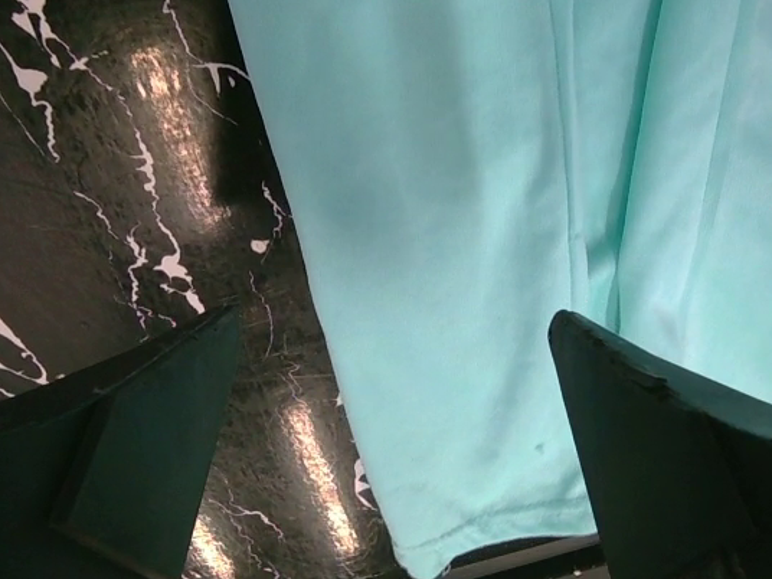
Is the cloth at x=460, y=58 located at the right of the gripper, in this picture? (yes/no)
yes
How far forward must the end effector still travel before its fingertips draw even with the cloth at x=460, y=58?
about 74 millimeters
